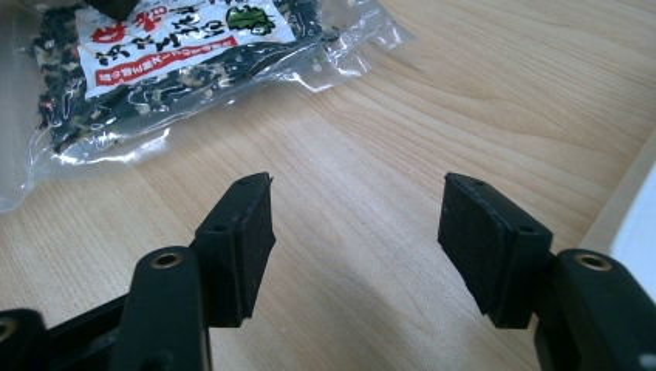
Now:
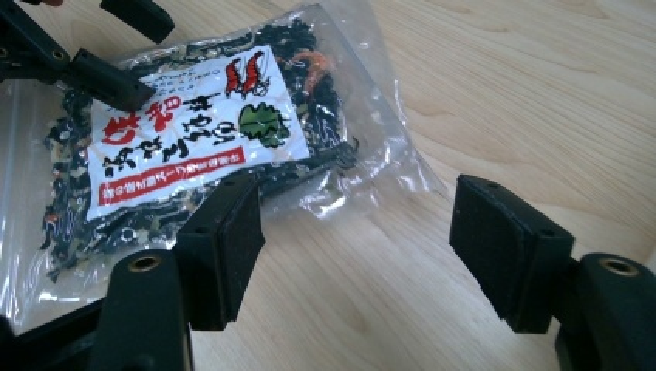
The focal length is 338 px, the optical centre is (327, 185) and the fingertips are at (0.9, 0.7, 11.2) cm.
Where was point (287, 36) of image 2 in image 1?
out of view
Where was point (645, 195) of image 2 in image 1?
[620, 127]
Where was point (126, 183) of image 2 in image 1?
[122, 68]
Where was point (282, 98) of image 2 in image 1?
[264, 1]
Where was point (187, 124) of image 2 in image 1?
[177, 23]
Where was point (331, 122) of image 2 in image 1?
[312, 17]
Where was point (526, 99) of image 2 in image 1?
[503, 47]
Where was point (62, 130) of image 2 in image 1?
[47, 39]
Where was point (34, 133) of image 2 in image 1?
[17, 43]
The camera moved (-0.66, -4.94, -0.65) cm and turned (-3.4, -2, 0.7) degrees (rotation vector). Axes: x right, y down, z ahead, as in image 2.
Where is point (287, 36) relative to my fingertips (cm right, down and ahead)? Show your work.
In image 1: out of view, so can't triangulate
Estimated depth ≈ 23.3 cm
Right of the camera = (x − centre x) × depth / focal length = (287 − 327) × 23.3 / 338 = -2.8 cm
Down from the camera = (y − centre y) × depth / focal length = (36 − 185) × 23.3 / 338 = -10.3 cm
From the fingertips = (right, down, depth) − fingertips = (-2.8, -10.3, 23.3) − (0.9, 0.7, 11.2) = (-3.7, -11.0, 12.1) cm
Would the fingertips close on that exact spot? no
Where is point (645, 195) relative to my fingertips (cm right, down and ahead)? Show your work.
In image 1: (620, 127)
Lens distortion: small
With the camera's turn undone = (620, 127) rotated by (3.4, 2, -0.7) degrees = (644, 100)
Shift in y = 100 − 195 = -95 px
Pixels from centre = 100 − 185 = -85 px
Depth = (focal length × move down − pixels from centre × move ahead) / shift = (338 × (-4.94) − (-85) × (-0.65)) / (-95) = (-1669.72 − 55.25) / (-95) = -1724.97 / (-95) = 18.2 cm
Right of the camera ≈ 17.3 cm
Down from the camera ≈ 0.6 cm
From the fingertips = (right, down, depth) − fingertips = (17.3, 0.6, 18.2) − (0.9, 0.7, 11.2) = (16.4, -0.1, 7.0) cm
Would the fingertips close on that exact spot? no
